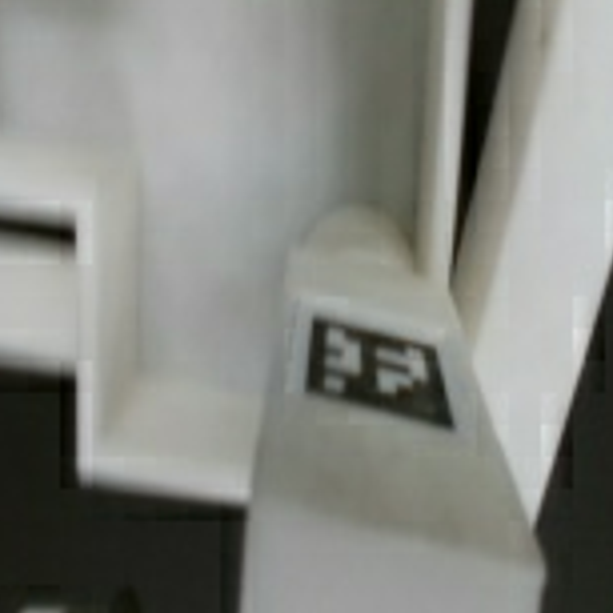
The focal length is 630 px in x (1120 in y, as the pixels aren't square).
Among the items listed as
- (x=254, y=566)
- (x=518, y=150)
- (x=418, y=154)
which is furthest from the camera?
(x=418, y=154)

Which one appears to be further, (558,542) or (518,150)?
(558,542)

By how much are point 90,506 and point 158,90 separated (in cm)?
6.3

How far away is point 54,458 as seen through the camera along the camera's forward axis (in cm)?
16.3

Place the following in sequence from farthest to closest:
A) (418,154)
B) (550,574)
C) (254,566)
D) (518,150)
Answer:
(550,574) > (418,154) > (518,150) > (254,566)

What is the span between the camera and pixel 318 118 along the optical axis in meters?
0.14

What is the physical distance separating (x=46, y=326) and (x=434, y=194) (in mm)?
82

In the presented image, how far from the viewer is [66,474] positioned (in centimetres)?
16.3

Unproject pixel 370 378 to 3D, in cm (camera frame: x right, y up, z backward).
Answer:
(0.9, -0.6, -8.6)

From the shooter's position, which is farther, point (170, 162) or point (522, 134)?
point (170, 162)

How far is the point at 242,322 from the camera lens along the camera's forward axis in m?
0.15

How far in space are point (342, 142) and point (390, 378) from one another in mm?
61

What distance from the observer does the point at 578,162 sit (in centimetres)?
11.4

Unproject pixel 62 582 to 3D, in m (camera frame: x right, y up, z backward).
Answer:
(-0.063, -0.040, -0.168)

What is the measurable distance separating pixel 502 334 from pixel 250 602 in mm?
73

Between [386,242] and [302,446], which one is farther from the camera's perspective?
[386,242]

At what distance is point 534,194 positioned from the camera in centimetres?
11.6

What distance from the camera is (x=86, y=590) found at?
169 millimetres

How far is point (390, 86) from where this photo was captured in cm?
13.9

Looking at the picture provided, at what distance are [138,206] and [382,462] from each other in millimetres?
93

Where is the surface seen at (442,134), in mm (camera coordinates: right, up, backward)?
(25, 18, -115)

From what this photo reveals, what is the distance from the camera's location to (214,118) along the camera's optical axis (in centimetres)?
14.3
